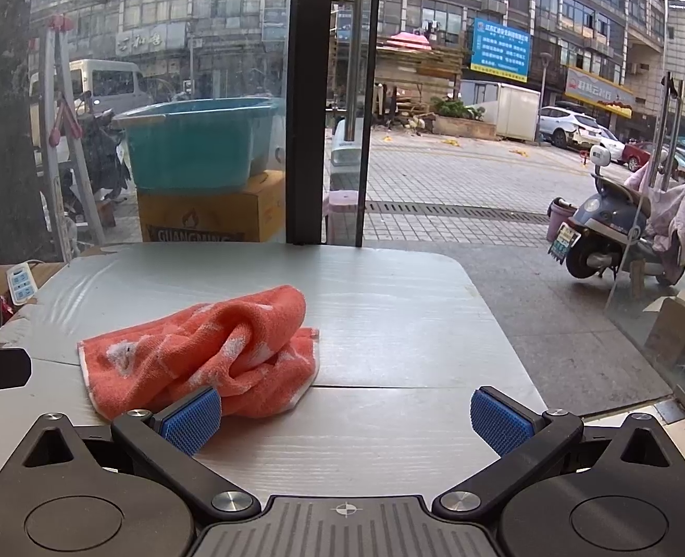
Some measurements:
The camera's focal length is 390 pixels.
**Which of pixel (511,139) and pixel (560,270) is the camera farther from? Tell me briefly.**
Pixel (511,139) is the farther one.

**Say which is more distant from the camera: pixel (245,182) or pixel (109,278). Tell me briefly.**
Pixel (245,182) lies farther out.

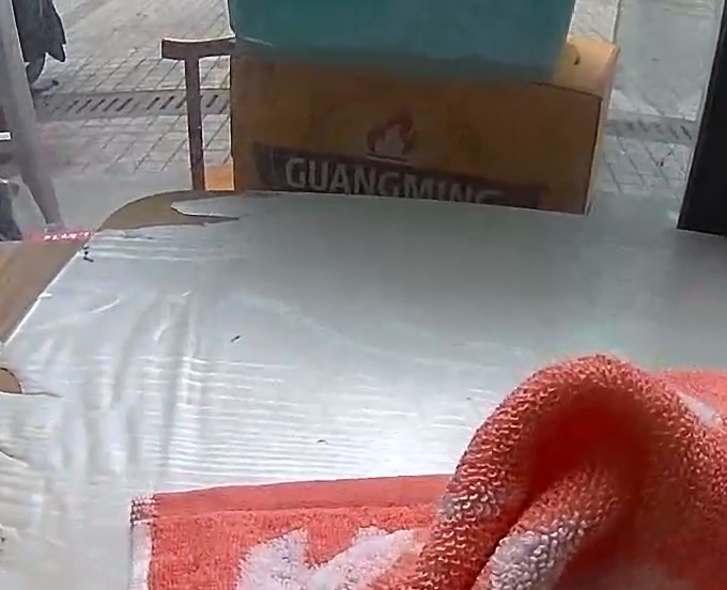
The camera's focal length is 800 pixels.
**Which of pixel (245,323) and pixel (315,481) is the camera farther from? Tell me briefly.**
Pixel (245,323) is the farther one.

**Say which is more distant from the camera: pixel (95,584) or pixel (51,24). Tell me briefly.**
Pixel (51,24) lies farther out.

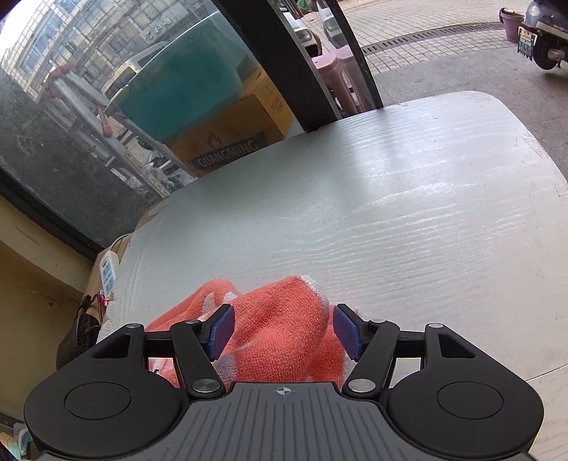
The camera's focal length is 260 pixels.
**Which of pixel (347,76) and pixel (309,175) is the camera farther from? Tell me briefly.**
Pixel (347,76) is the farther one.

**Say which is more distant from the camera: pixel (484,150) or pixel (499,311). Tell me briefly.**
Pixel (484,150) lies farther out.

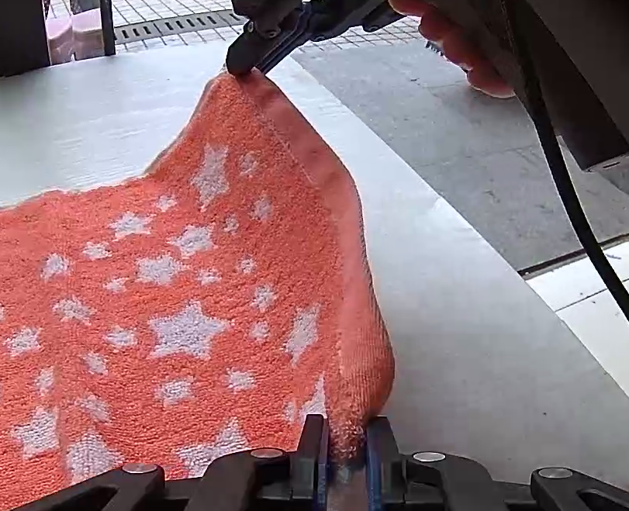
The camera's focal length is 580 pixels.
**Which of pixel (568,122) and pixel (454,239) is the camera farther from? Tell me briefly.**
Pixel (454,239) is the farther one.

**Say which is more distant from the camera: pixel (255,126) or pixel (392,62). Tell me briefly.**
Pixel (392,62) lies farther out.

